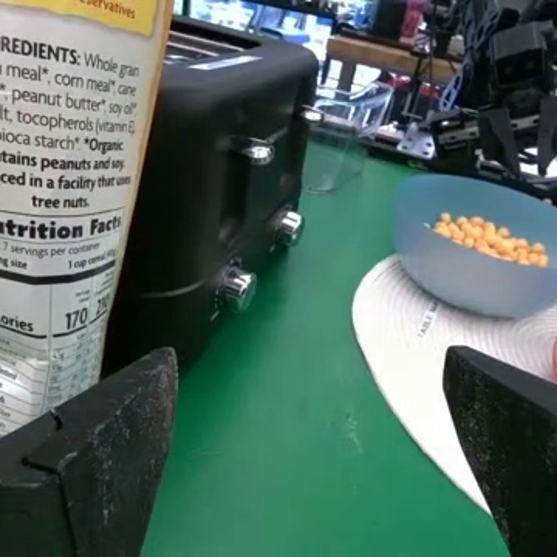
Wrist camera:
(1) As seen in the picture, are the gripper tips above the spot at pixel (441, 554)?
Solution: Yes.
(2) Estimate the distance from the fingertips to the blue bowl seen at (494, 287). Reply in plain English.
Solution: Distance is 12.3 inches.
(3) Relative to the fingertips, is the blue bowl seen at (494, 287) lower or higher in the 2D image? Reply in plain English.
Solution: The blue bowl seen at (494, 287) is higher in the 2D image.
